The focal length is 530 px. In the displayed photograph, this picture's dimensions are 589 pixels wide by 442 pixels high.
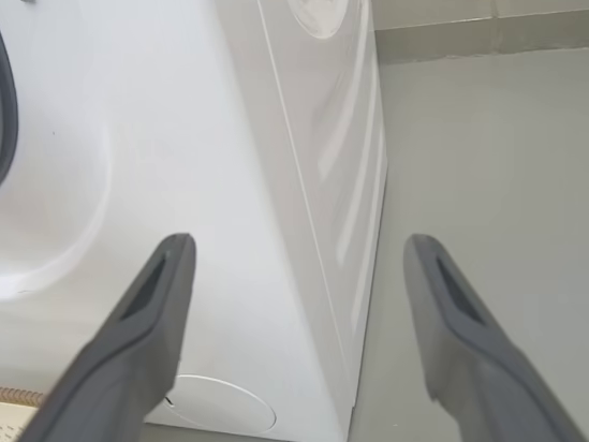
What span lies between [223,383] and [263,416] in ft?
0.173

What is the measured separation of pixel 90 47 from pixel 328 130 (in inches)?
7.71

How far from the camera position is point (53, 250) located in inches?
14.32

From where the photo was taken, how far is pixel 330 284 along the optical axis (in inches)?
15.50

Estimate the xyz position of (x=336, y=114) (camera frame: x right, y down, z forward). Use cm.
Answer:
(3.2, -8.2, 40.2)

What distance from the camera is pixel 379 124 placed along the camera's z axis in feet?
2.065

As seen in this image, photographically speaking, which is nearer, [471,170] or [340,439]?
[340,439]

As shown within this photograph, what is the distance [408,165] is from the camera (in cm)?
73.0

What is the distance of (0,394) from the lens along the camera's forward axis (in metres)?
0.442

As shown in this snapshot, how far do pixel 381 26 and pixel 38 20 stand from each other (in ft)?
2.448

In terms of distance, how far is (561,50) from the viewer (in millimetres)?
853

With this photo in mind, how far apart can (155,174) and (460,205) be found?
478 millimetres

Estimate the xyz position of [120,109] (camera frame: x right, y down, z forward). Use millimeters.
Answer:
(-83, -53, 245)

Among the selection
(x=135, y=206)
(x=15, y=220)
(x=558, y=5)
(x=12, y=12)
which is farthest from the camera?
(x=558, y=5)

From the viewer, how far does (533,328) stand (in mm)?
526

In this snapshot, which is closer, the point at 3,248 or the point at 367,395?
the point at 3,248

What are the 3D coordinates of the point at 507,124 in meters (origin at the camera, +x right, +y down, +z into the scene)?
(0.305, -0.137, 0.749)

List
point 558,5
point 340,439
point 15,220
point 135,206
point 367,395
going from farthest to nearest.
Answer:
point 558,5 > point 367,395 > point 340,439 > point 15,220 > point 135,206

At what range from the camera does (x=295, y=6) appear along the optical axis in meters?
0.297

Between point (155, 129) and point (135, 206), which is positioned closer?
point (155, 129)

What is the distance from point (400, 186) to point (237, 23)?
20.18 inches

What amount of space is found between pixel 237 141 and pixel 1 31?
0.133m

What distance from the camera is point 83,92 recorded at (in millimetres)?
261
